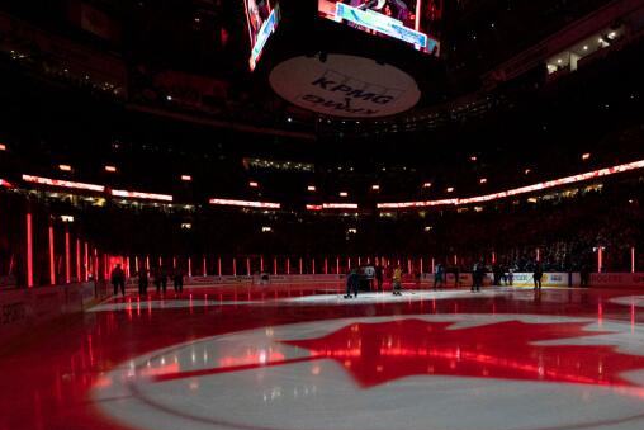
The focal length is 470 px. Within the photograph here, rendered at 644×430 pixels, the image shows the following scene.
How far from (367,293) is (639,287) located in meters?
12.9

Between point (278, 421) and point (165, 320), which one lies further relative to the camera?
point (165, 320)

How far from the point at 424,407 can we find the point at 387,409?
0.98ft

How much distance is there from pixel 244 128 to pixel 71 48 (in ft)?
42.6

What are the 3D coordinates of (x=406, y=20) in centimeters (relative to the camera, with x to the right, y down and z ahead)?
(237, -533, 1293)

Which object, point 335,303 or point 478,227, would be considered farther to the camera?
point 478,227

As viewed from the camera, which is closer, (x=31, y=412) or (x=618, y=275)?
(x=31, y=412)

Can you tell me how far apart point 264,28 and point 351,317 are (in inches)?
316

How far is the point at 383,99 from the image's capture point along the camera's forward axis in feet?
52.7

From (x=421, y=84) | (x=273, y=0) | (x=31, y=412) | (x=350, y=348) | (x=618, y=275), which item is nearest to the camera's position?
(x=31, y=412)

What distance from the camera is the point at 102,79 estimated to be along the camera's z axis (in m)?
33.7

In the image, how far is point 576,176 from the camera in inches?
1310

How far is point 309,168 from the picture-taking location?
49021 millimetres

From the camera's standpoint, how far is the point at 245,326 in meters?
9.57

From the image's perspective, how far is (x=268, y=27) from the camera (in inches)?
503

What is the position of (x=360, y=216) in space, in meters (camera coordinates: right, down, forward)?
(4.04, 0.15, 46.87)

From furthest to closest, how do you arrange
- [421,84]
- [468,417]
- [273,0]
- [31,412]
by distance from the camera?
[421,84], [273,0], [31,412], [468,417]

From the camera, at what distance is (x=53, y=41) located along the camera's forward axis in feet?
103

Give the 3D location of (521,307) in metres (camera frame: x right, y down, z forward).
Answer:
(5.53, 2.56, 12.44)

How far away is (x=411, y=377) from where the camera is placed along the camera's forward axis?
15.4 ft

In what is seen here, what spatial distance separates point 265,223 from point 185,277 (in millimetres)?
10207

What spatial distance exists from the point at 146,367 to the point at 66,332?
15.3 feet

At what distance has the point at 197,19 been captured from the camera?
90.0 feet
